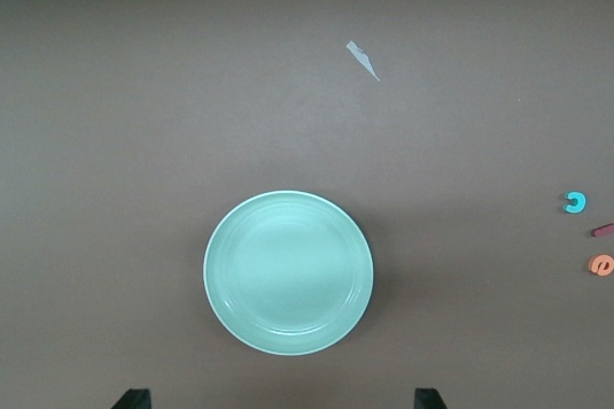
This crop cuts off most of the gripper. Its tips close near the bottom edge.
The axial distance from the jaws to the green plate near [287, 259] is 14.6 in.
